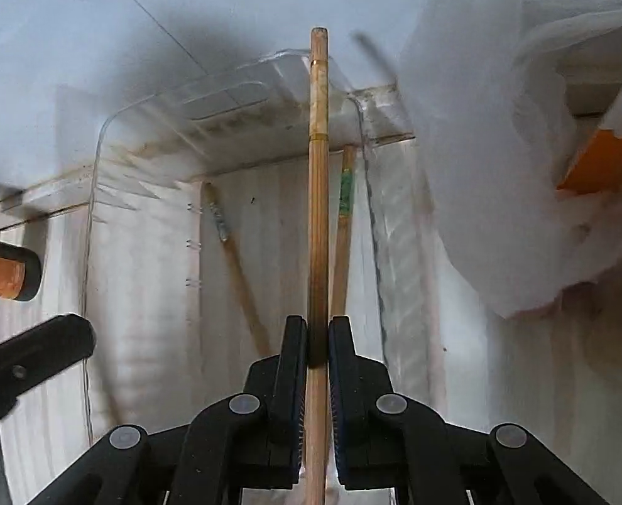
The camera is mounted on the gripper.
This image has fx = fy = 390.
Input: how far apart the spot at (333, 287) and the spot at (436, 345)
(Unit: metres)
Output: 0.076 m
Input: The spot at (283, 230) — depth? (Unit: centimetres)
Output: 27.2 cm
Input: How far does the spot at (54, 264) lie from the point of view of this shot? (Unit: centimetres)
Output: 35.8 cm
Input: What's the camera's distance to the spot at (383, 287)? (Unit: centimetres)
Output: 24.3 cm
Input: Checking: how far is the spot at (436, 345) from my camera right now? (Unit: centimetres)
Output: 22.7 cm
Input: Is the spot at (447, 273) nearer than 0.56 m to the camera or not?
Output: Yes
